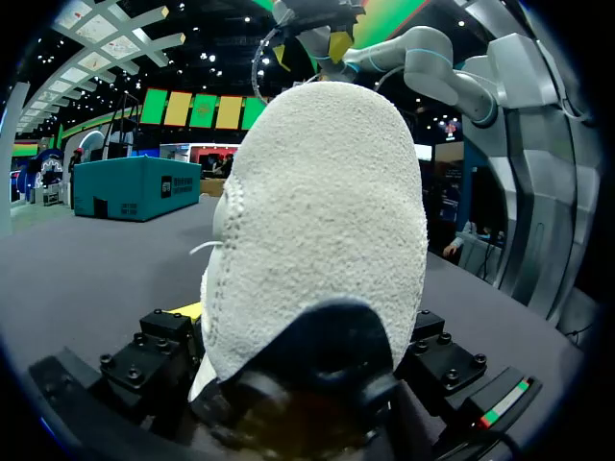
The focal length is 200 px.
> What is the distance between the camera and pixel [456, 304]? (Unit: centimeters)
Pixel [456, 304] sits about 16.4 centimeters away.
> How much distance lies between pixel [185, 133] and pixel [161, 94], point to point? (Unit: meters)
Around 1.577 meters.
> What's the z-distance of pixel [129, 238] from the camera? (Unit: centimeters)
Roughly 24.1 centimeters.
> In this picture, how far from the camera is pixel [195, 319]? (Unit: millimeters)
Pixel [195, 319] sits about 74 millimeters away.
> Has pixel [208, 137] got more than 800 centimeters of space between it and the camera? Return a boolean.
False
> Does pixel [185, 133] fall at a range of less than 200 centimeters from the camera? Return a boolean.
False
